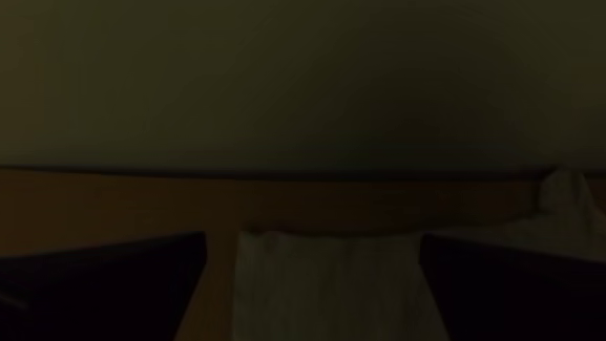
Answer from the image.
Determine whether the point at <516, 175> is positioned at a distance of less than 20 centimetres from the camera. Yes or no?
no
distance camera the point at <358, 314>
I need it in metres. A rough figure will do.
0.31 metres
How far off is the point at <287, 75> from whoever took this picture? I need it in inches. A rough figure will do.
13 inches
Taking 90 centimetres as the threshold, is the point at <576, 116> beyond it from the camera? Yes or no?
no
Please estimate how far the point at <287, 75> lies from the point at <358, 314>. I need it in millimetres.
225 millimetres
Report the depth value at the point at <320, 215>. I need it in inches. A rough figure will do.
15 inches
